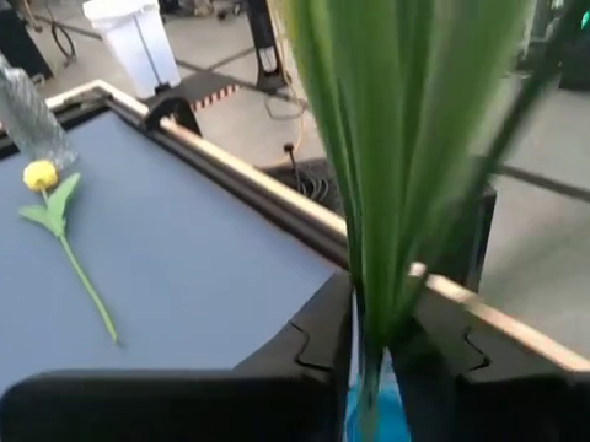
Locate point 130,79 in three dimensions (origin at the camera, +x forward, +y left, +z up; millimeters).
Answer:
(2904, 1148, 1000)

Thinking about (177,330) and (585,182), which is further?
(585,182)

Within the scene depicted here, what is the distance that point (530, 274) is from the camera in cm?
128.5

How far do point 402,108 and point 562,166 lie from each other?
198.2 cm

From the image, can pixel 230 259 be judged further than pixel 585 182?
No

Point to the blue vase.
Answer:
(391, 418)

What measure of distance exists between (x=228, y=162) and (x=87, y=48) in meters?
4.357

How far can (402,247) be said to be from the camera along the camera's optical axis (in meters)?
0.080

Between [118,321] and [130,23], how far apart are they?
289.7 cm

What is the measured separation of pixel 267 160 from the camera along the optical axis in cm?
212.9

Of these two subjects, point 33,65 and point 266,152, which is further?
point 33,65

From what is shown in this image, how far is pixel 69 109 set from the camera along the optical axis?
0.673 meters

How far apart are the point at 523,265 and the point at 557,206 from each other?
371 mm

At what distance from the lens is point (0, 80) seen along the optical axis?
478mm

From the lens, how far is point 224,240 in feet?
1.262

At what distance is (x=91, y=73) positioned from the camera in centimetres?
347.1

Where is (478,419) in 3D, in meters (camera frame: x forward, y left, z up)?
(0.051, -0.025, -0.027)

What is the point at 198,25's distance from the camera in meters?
4.301
